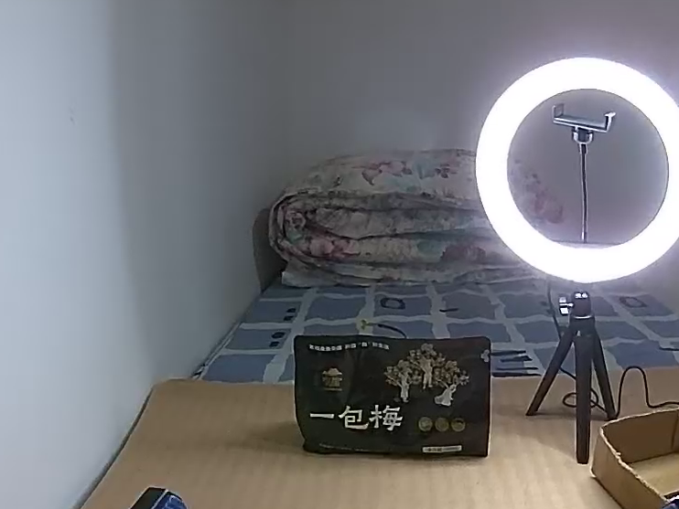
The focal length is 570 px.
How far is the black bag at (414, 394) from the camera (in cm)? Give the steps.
Actual size ≈ 23.3 cm
Endpoints: (295, 393), (490, 396)
Size in pixels = sqrt((490 - 295)^2 + (396 - 393)^2) = 195 px
Distance = focal length * actual size / size in pixels = 570 * 23.3 / 195 = 68.1 cm
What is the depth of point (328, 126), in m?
1.73
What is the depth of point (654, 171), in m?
0.60
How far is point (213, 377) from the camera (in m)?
0.93
